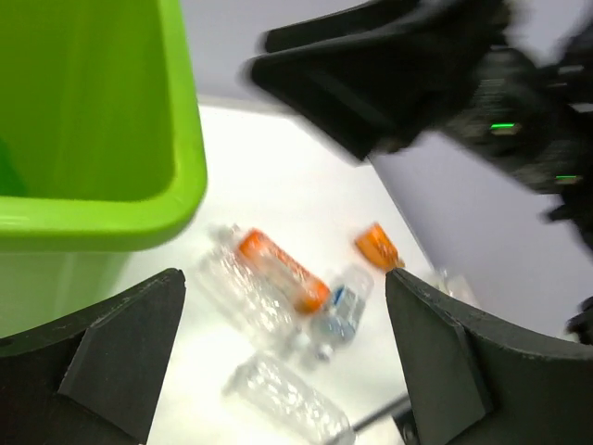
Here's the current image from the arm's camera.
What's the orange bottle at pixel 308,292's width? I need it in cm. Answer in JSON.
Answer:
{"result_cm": 5.1}
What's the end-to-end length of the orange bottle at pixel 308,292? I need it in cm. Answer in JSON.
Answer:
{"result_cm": 17.1}
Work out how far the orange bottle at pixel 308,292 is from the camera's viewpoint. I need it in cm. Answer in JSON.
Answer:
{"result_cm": 60.3}
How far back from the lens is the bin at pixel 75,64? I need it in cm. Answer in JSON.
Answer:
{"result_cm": 35.7}
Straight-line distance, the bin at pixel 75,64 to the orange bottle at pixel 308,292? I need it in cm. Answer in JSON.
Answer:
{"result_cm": 43.6}
